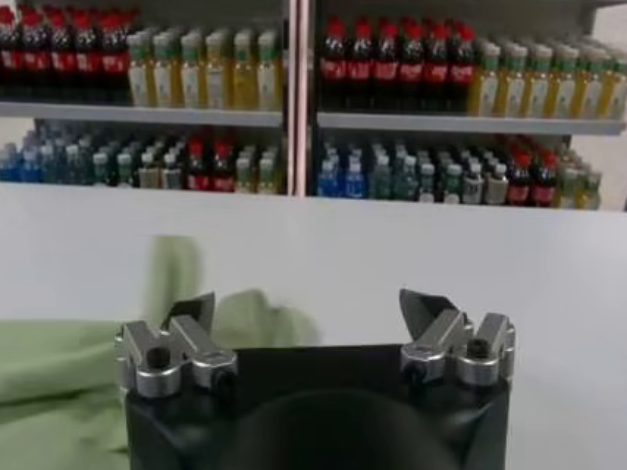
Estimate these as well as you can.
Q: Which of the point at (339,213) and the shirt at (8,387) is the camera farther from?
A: It's the point at (339,213).
